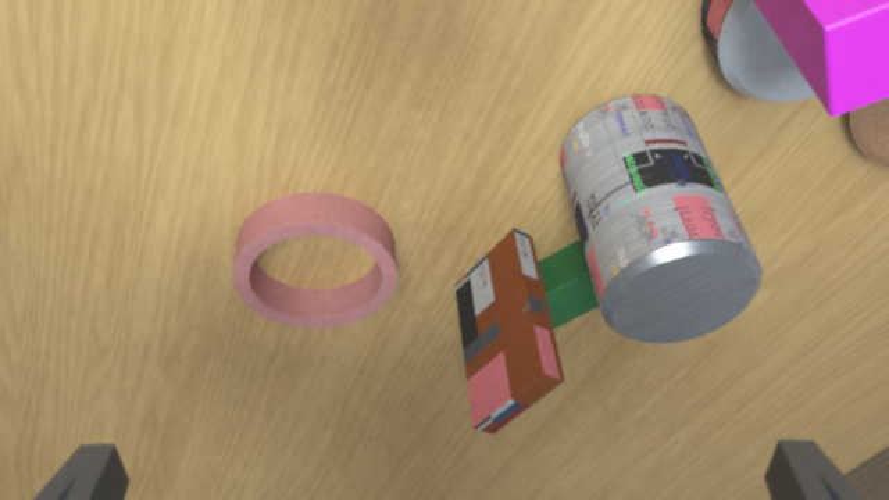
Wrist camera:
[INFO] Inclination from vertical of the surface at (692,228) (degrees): 0
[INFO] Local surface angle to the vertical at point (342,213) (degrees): 0
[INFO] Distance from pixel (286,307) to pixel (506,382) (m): 0.146
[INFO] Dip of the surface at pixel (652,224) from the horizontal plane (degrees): 90
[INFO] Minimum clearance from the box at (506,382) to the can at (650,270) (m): 0.045
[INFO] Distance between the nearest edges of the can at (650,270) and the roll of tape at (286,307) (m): 0.105
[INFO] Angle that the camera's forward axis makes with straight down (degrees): 48
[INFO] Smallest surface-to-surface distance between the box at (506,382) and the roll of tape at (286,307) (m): 0.046
